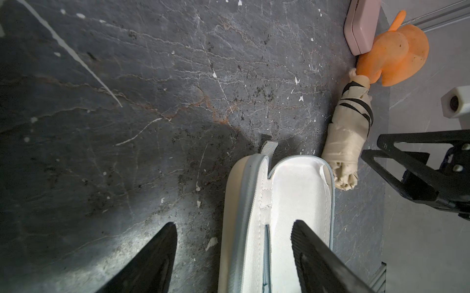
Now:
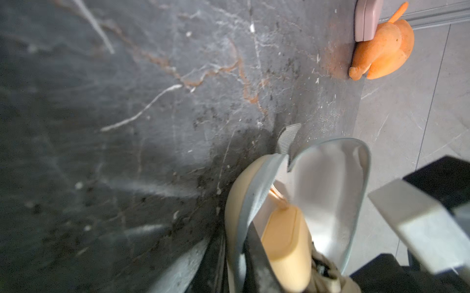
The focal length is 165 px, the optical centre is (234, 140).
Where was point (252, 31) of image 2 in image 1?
[215, 77]
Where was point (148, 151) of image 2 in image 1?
[142, 157]
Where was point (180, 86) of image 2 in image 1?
[161, 118]
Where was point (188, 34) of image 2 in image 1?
[164, 89]
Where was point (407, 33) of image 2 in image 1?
[414, 36]
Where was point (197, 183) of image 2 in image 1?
[178, 180]
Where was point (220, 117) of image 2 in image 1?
[193, 135]
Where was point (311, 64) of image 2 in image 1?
[288, 86]
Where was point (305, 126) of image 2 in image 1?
[293, 139]
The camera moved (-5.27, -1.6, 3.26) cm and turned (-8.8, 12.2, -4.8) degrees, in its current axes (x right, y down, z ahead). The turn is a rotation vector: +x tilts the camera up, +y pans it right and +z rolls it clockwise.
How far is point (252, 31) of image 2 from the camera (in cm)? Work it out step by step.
In image 1: (215, 77)
Lens distortion: small, but non-square pixels can throw off triangulation
Depth by eye ≈ 9.9 cm
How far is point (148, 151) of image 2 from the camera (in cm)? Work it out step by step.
In image 1: (142, 157)
Lens distortion: small
Without the rotation = (142, 157) rotated by (8.8, -12.2, 4.8) degrees = (89, 122)
Disparity in x = 89 - 148 = -59 px
Pixels from centre = 89 - 234 = -145 px
Depth = (focal length · move right - pixels from centre · move ahead) / disparity = (165 · (-5.27) - (-145) · 3.26) / (-59) = (-869.55 - (-472.7)) / (-59) = -396.85 / (-59) = 6.7 cm
